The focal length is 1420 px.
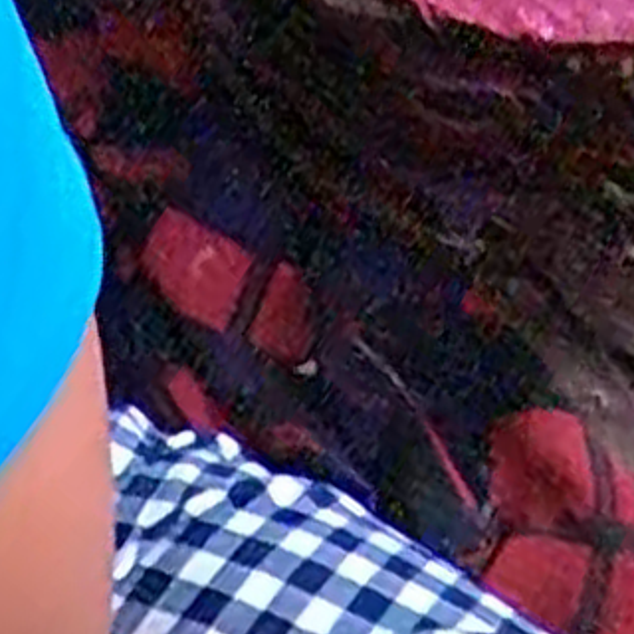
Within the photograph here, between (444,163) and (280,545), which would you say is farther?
(444,163)

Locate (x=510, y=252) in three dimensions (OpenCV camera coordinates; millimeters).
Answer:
(84, -28, 616)

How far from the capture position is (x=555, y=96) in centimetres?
54.3

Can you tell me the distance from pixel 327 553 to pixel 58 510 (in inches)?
4.94

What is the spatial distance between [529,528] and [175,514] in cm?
21.9

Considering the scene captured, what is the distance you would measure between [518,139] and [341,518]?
0.190 metres

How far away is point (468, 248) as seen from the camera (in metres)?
0.620

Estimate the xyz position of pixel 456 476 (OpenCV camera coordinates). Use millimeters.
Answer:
(59, 68, 608)

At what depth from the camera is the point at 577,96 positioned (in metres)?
0.545

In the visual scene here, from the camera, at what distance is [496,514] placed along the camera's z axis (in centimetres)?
60.6

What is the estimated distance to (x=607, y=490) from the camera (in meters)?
0.615

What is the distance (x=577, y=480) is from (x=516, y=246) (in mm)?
104

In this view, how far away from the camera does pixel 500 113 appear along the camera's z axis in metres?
0.550

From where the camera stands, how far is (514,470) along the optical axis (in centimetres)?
61.2

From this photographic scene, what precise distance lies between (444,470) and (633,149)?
15.7cm

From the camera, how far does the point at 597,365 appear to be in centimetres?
63.5

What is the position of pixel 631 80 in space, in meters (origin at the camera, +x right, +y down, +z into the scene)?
(0.122, -0.092, 0.545)

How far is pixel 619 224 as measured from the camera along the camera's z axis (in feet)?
2.050

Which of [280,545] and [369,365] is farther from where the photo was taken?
[369,365]

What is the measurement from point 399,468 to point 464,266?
0.094 m
